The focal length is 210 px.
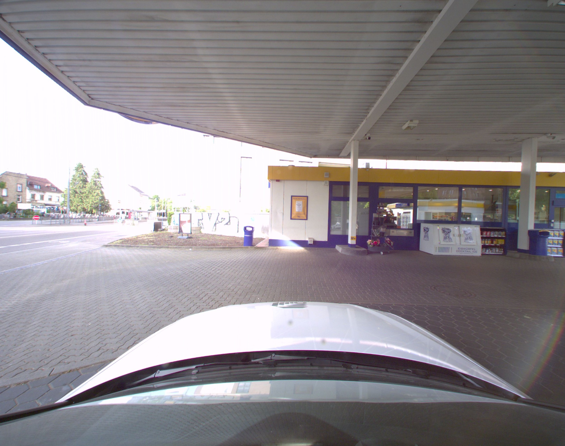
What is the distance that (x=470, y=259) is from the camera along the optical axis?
7.45 metres

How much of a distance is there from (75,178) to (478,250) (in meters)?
89.5

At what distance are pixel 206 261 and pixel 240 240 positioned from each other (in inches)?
214

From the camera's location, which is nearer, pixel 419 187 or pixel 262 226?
pixel 419 187

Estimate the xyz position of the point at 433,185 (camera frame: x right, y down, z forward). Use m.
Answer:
(6.41, -1.54, 9.18)

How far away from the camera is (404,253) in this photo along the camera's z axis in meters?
8.31

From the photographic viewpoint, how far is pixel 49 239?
14.2 meters

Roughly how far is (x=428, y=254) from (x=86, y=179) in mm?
88849

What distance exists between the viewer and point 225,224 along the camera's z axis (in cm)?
1665

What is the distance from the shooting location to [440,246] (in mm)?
8244

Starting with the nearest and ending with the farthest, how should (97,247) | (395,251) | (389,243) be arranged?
(389,243), (395,251), (97,247)

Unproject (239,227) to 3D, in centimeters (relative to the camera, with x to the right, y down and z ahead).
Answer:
(-345, 44, 1564)

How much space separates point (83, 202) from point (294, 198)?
79.0 metres

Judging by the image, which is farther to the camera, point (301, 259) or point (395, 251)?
point (395, 251)

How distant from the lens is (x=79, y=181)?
207 ft

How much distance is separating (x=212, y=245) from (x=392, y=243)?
26.9 ft

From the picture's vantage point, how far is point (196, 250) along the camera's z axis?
31.1 ft

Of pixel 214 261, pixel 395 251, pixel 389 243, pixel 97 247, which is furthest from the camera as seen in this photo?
pixel 97 247

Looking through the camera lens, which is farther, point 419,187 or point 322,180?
point 419,187

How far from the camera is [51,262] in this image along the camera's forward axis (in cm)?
749

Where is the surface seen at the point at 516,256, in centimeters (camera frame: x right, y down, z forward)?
(882, 133, 810)

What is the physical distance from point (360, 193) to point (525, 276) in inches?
218

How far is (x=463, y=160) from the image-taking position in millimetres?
10588
